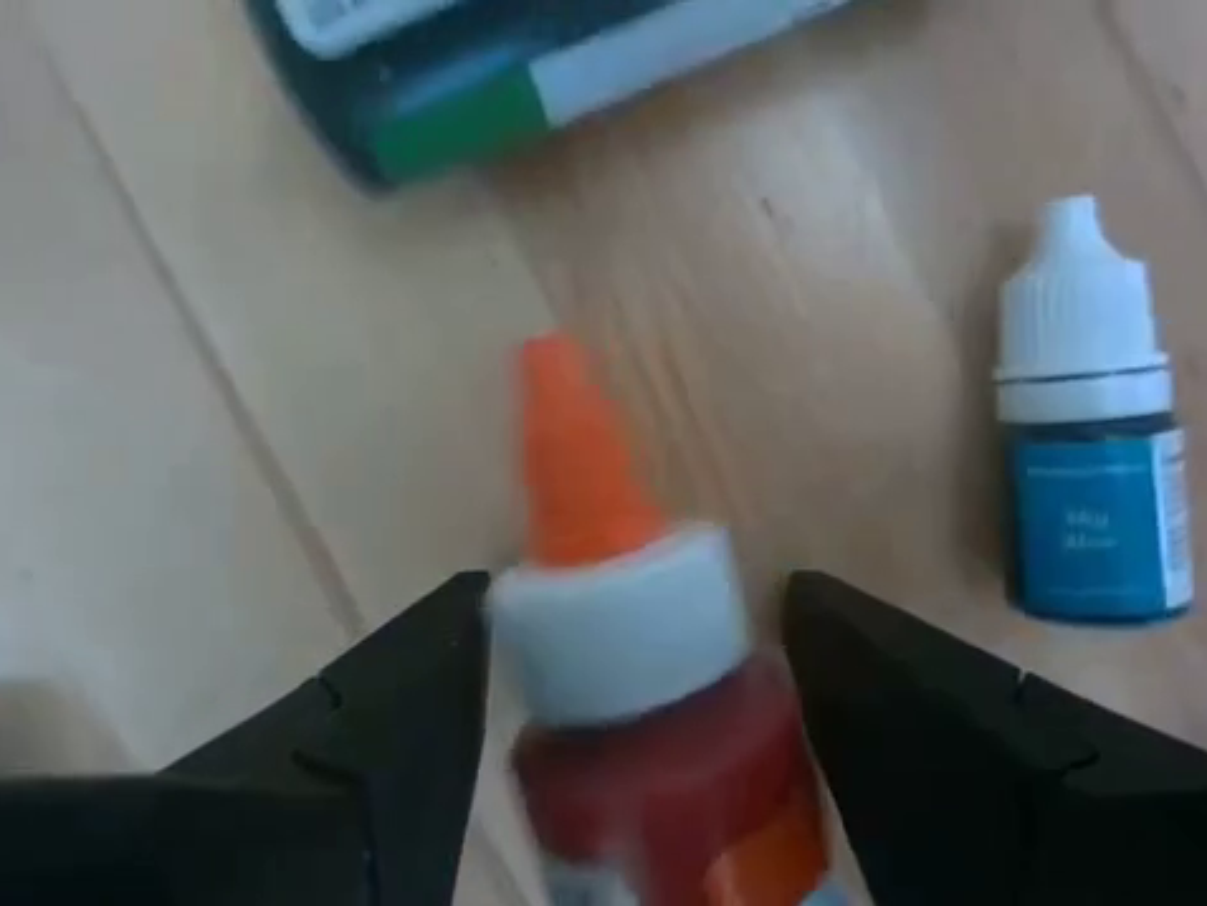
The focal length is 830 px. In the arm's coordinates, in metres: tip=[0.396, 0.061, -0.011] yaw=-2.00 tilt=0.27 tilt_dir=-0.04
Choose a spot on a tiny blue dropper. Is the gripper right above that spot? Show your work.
Tiny blue dropper: pixel (1089, 469)
Going straight down, the gripper lands at: (640, 601)
Error right in the picture: about 0.049 m
Error up in the picture: about 0.019 m
Picture right, in the arm's axes = (cos(yaw), sin(yaw)) = (cos(-2.00), sin(-2.00)) = (-0.416, -0.909)
Picture up, in the arm's axes = (-sin(yaw), cos(yaw)) = (0.909, -0.416)
Move = error right * picture right + error up * picture up = 0.049 * (-0.416, -0.909) + 0.019 * (0.909, -0.416) = (-0.003, -0.052) m
Goal = tip + move = (0.396, 0.061) + (-0.003, -0.052) = (0.393, 0.009) m
Distance to move = sqrt((-0.003)^2 + (-0.052)^2) = 0.052 m
Lined up (within 0.02 m)? 0.052 >= 0.02, so no
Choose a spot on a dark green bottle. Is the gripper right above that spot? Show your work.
Dark green bottle: pixel (507, 51)
Going straight down, the gripper lands at: (640, 601)
Error right in the picture: about -0.014 m
Error up in the picture: about 0.062 m
Picture right, in the arm's axes = (cos(yaw), sin(yaw)) = (cos(-2.00), sin(-2.00)) = (-0.416, -0.909)
Picture up, in the arm's axes = (-sin(yaw), cos(yaw)) = (0.909, -0.416)
Move = error right * picture right + error up * picture up = -0.014 * (-0.416, -0.909) + 0.062 * (0.909, -0.416) = (0.062, -0.013) m
Goal = tip + move = (0.396, 0.061) + (0.062, -0.013) = (0.458, 0.048) m
Distance to move = sqrt(0.062^2 + (-0.013)^2) = 0.063 m
Lined up (within 0.02 m)? 0.063 >= 0.02, so no
